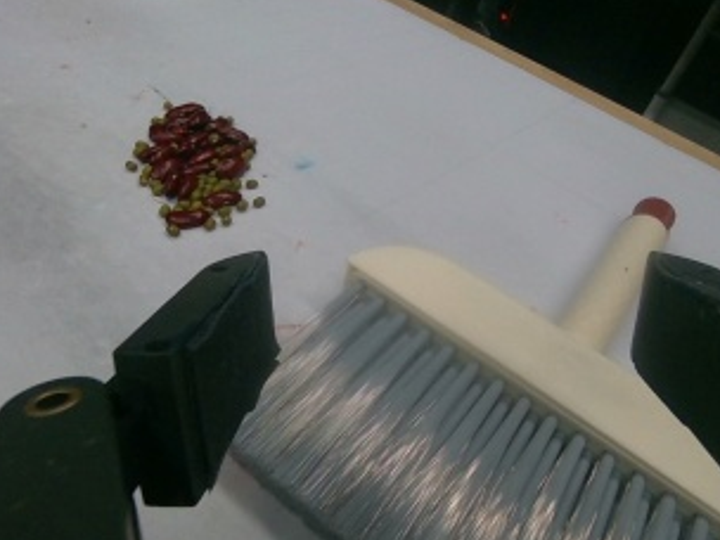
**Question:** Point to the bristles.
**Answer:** [434, 434]

